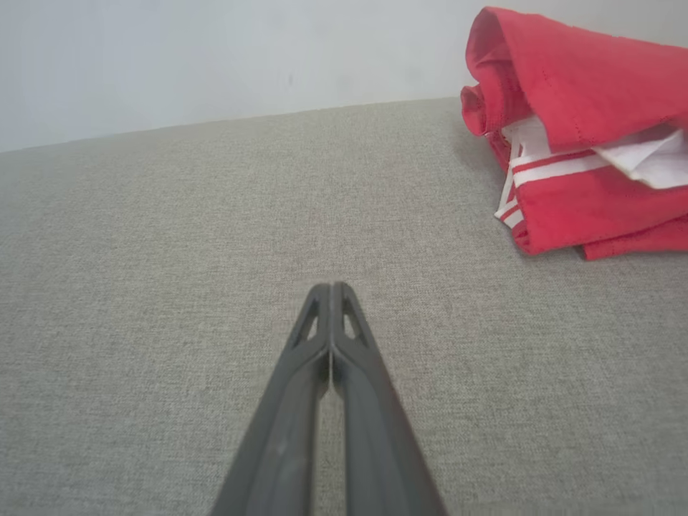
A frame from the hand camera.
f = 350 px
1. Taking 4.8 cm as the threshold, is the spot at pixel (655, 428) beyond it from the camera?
yes
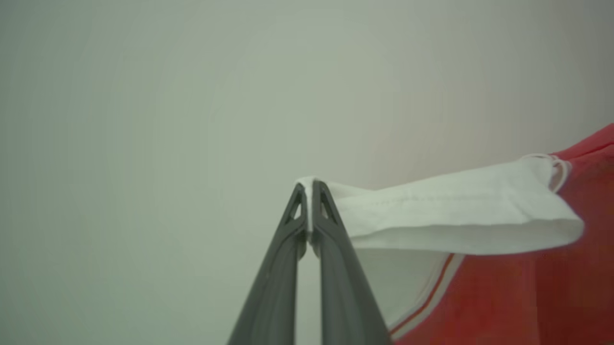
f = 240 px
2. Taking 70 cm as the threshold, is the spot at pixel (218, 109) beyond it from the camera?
no
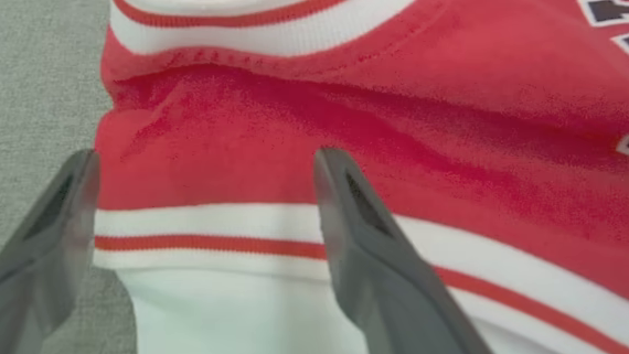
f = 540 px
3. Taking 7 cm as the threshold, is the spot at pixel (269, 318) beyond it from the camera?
yes
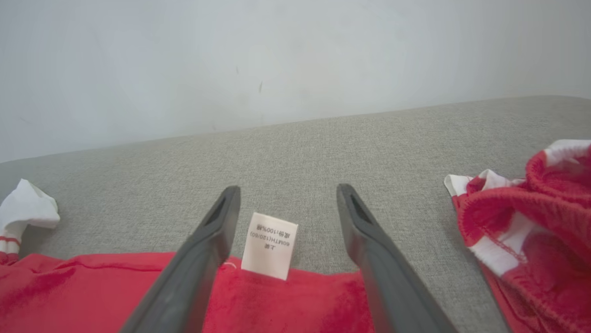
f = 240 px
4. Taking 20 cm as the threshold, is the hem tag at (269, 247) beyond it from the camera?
no
